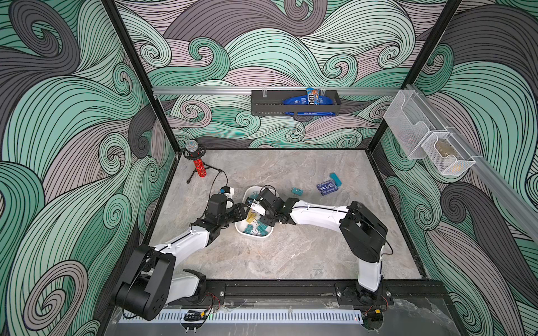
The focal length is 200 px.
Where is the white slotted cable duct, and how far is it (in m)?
(164, 316), 0.710 m
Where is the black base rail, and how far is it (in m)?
(399, 297), 0.747 m
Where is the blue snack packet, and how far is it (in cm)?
(313, 94), 92.1 cm
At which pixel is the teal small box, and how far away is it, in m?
(337, 181), 1.066 m
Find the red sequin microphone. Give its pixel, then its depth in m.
(194, 151), 0.876 m
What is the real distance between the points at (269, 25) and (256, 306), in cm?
103.9
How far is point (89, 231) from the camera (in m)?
0.65
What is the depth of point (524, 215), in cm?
50.5
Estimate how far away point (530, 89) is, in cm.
52.2
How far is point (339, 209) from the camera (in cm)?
53.9
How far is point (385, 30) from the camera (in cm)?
78.4
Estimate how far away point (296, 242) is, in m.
0.88
